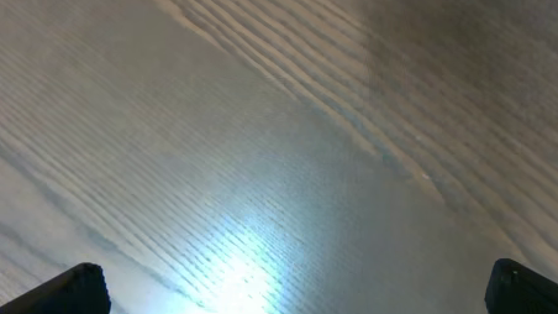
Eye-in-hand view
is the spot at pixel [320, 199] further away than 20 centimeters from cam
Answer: yes
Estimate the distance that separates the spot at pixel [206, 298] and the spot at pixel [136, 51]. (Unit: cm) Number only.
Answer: 21.9
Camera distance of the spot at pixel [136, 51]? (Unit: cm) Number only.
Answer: 34.3
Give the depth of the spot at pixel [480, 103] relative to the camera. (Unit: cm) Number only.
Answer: 30.4
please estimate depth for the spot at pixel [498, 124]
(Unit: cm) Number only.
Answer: 30.3
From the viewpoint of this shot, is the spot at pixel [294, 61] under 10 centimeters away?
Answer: no
